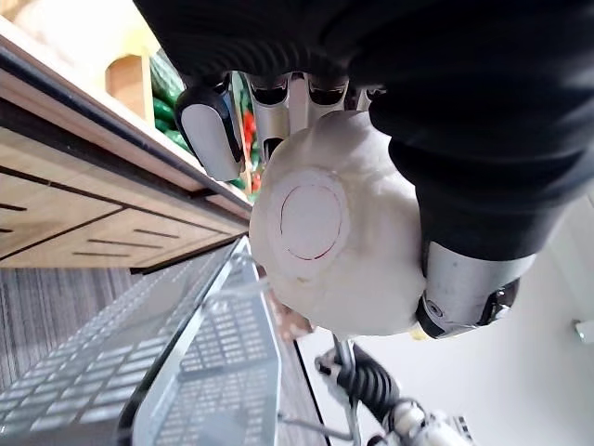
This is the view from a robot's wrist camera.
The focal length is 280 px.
Any idea how far pixel 225,113 is from pixel 505,278 (cm)? Answer in a sentence.
Answer: The distance from pixel 225,113 to pixel 505,278 is 10.1 cm.
Depth-wise, pixel 32,194 or pixel 223,103: which comes first? Answer in a sentence.
Answer: Measured from the camera, the closer of pixel 32,194 and pixel 223,103 is pixel 223,103.
the depth at pixel 194,61 (cm)? Answer in a sentence.
Answer: From where the picture was taken, pixel 194,61 is about 8.1 cm away.
Can you tell me which is farther away, pixel 225,113 or pixel 22,293? Answer in a sentence.
Answer: Of pixel 225,113 and pixel 22,293, the one farther from the camera is pixel 22,293.
Find the depth of pixel 257,18. In cm, please. Answer in a sentence.
Answer: The camera is separated from pixel 257,18 by 6.0 cm.
